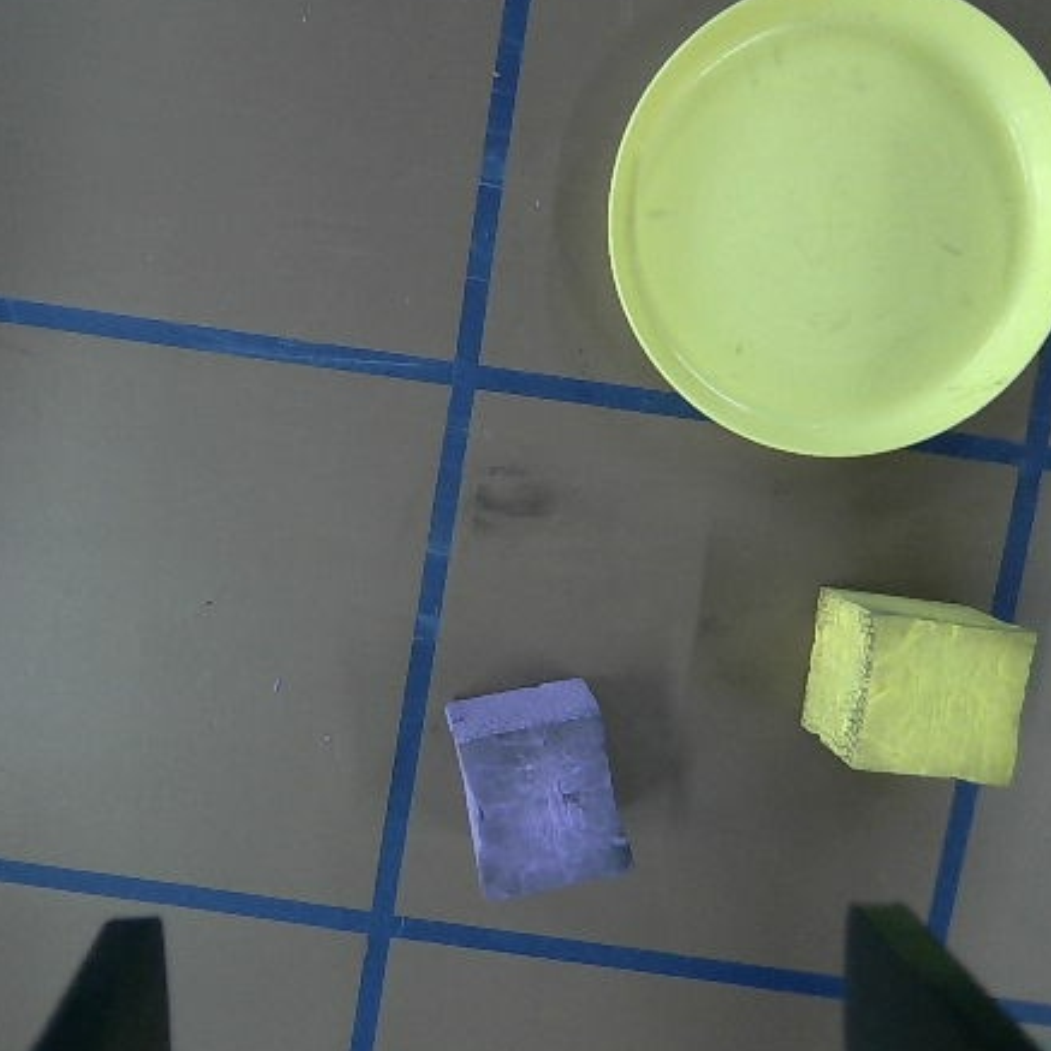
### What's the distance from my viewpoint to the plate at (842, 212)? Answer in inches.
17.6 inches

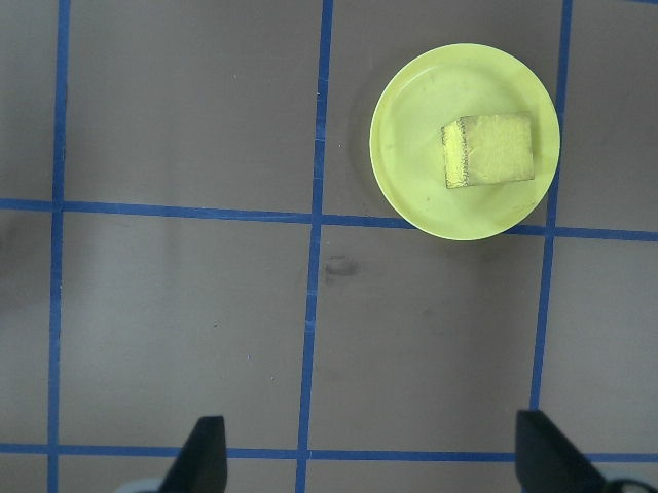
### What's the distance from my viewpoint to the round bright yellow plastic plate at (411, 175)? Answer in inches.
18.3 inches

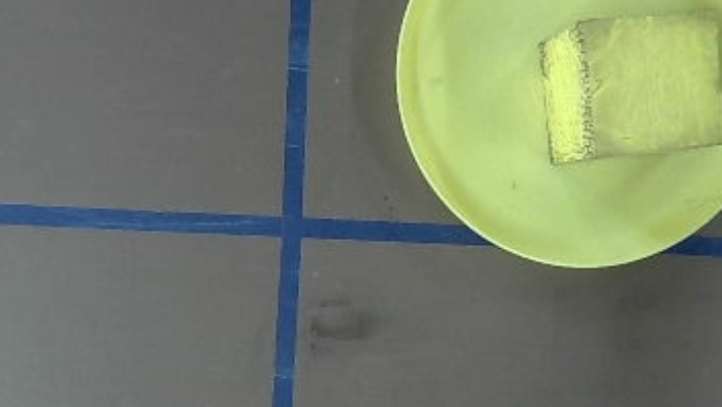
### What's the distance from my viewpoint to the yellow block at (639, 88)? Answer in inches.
16.0 inches

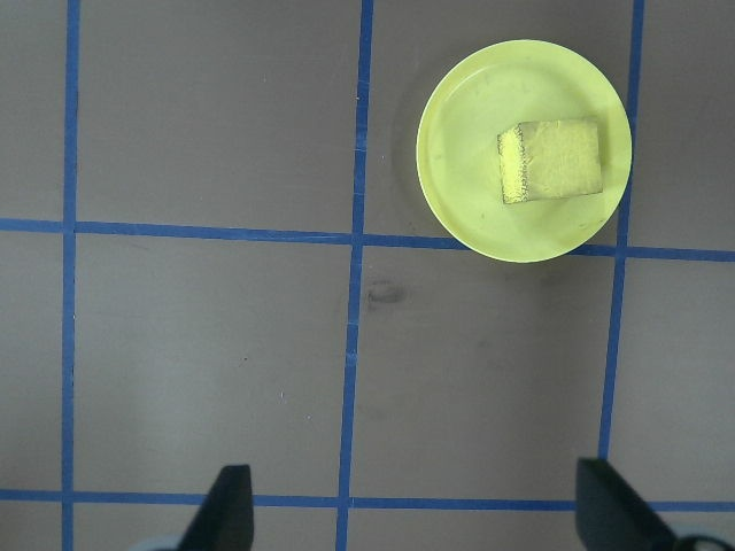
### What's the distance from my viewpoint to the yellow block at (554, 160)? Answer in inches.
15.9 inches

